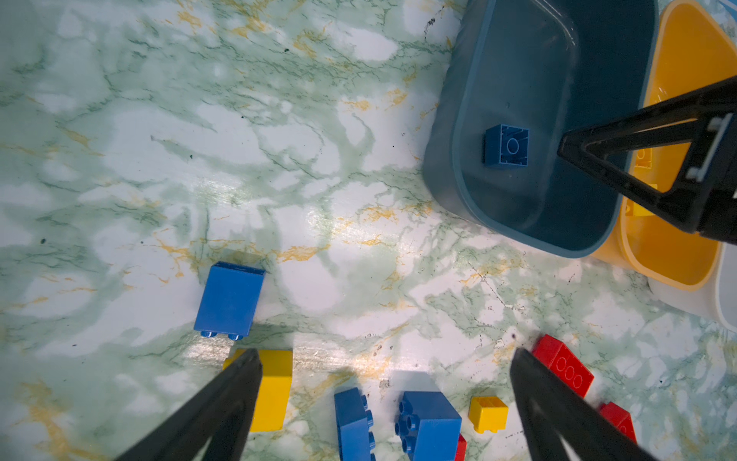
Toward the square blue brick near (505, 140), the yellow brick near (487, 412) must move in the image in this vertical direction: up.
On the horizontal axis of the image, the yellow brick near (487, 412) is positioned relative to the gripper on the right.
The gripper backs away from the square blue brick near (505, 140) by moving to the left.
